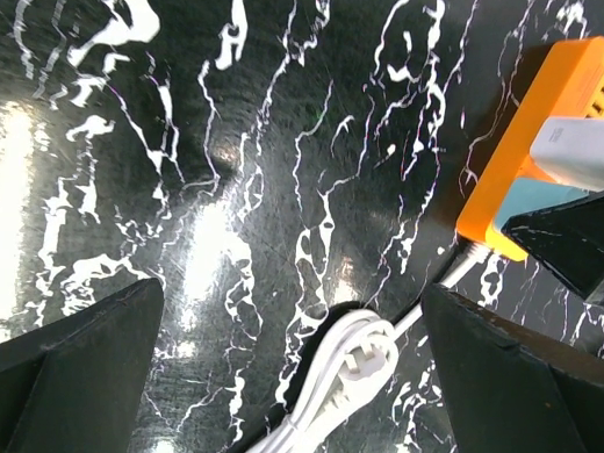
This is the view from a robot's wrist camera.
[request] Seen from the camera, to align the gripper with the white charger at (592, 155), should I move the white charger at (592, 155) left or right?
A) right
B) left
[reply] B)
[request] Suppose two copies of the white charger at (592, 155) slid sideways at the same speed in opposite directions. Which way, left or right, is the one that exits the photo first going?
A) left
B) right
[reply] B)
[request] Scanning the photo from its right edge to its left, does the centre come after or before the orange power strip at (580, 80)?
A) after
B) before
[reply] A)
